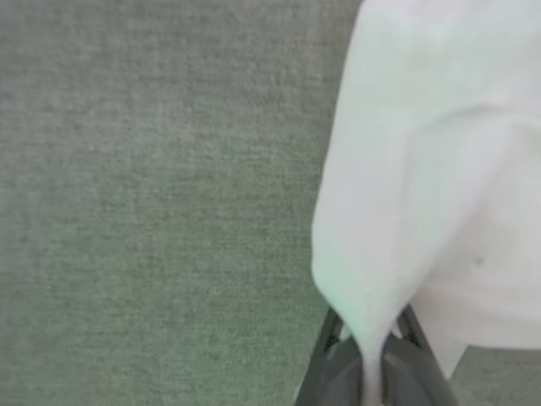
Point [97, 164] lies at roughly 12.0 centimetres from the camera.
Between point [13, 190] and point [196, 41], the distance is 6.1 centimetres.
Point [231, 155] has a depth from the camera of 11.4 centimetres.
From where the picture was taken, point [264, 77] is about 10.9 centimetres away.
